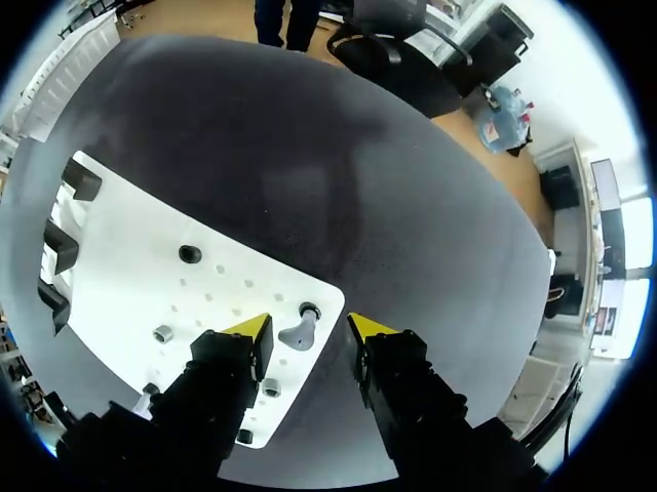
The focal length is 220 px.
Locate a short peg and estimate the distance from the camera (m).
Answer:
(307, 310), 0.122 m

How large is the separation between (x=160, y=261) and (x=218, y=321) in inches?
2.18

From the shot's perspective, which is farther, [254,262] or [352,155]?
[352,155]

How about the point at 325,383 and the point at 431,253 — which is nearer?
the point at 325,383

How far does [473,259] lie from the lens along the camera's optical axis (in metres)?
0.166

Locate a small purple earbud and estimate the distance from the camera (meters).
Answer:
(297, 332), 0.096 meters

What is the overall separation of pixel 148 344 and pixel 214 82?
8.69 inches

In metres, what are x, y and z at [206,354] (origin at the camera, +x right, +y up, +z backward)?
(-0.043, -0.045, -0.069)

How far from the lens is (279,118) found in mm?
146

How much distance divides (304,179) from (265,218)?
0.037 metres

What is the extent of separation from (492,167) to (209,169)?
179.2cm

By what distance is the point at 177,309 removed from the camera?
11.6cm

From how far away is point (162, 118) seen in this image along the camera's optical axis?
0.129 meters

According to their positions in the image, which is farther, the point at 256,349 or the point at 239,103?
the point at 239,103

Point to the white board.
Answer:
(123, 276)

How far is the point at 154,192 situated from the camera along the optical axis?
0.125 metres

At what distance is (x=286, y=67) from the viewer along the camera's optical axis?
153 mm

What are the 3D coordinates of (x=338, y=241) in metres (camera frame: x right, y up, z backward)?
(0.014, -0.001, -0.144)

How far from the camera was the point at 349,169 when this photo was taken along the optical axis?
0.151 m

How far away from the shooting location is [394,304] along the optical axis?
0.484 ft
